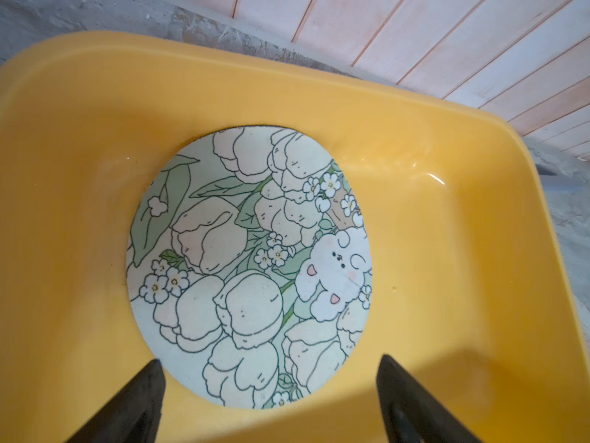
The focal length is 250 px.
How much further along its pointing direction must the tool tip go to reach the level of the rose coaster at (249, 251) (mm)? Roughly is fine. Around 78 mm.
